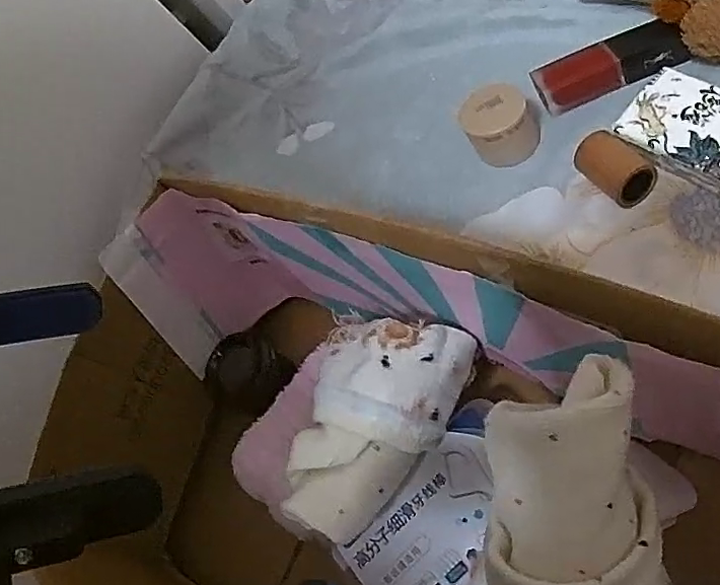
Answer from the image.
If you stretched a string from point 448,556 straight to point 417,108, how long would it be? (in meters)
0.236
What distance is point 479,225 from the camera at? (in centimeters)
28.5
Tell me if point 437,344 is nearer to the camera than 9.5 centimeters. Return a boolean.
False
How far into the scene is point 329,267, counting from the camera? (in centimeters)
23.1
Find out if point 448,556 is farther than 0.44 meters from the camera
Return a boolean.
False
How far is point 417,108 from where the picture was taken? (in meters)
0.336
